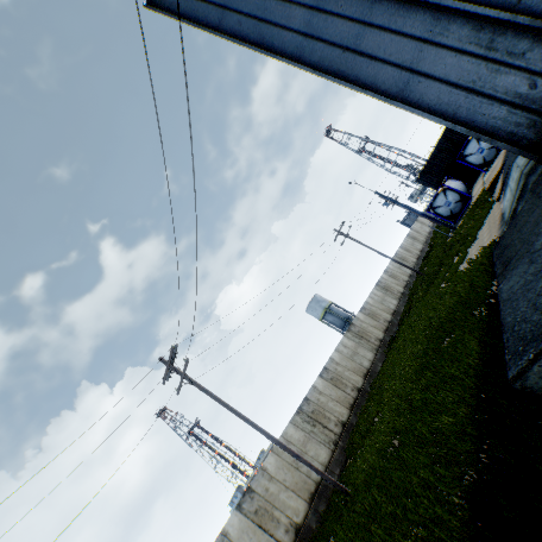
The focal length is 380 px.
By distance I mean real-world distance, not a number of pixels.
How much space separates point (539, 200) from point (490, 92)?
6.76m

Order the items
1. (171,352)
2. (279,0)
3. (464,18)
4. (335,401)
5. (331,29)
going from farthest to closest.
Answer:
(335,401) → (171,352) → (279,0) → (331,29) → (464,18)

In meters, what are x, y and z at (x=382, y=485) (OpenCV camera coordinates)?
(3.28, 6.38, 11.21)

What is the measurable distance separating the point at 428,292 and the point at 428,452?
18346mm

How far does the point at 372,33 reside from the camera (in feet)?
21.5

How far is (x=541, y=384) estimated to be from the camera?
603 cm

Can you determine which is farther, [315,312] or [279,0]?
[315,312]

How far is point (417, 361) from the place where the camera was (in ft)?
54.2

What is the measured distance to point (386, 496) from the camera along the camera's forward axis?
10357 mm

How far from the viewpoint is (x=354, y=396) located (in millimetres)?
25546

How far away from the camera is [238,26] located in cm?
819

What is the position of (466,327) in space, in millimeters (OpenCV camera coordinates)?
(6162, 1814, 12191)

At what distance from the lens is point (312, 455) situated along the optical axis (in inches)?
806

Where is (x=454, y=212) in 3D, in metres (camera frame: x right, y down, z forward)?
(17.39, -5.49, 36.95)

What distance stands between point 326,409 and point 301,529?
301 inches

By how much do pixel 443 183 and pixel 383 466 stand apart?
3425cm

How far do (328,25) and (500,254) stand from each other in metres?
8.29

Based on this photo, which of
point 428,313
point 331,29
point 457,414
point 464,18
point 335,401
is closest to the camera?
point 464,18

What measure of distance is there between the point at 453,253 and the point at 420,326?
7597 millimetres

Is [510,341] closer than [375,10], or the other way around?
[375,10]

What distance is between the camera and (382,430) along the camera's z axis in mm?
14682

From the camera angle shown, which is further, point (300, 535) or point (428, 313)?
point (428, 313)

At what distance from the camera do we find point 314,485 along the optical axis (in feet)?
62.4
